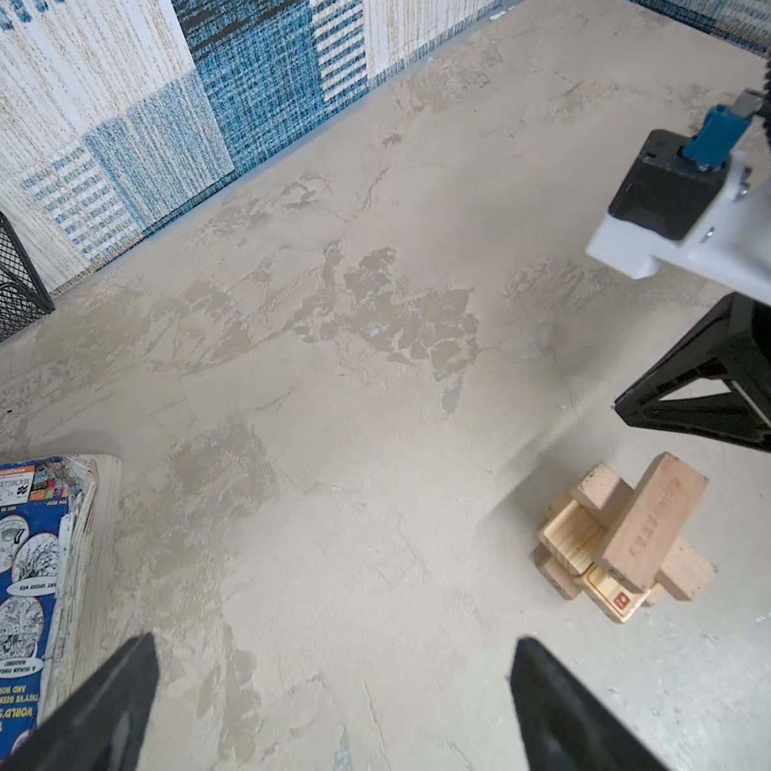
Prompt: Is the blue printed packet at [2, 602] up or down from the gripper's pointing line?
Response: Go down.

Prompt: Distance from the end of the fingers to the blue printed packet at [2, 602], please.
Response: 33.2 cm away.

